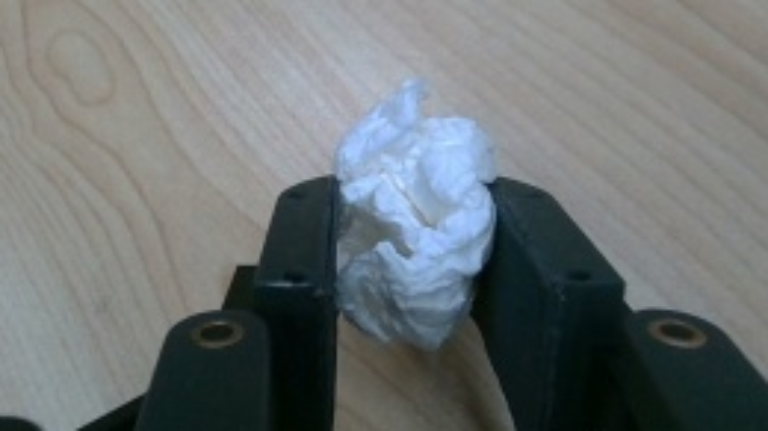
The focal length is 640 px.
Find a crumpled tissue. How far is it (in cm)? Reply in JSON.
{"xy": [412, 225], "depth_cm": 9.3}
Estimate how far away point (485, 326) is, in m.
0.098
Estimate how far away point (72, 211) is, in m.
0.141
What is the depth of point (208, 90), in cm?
14.9
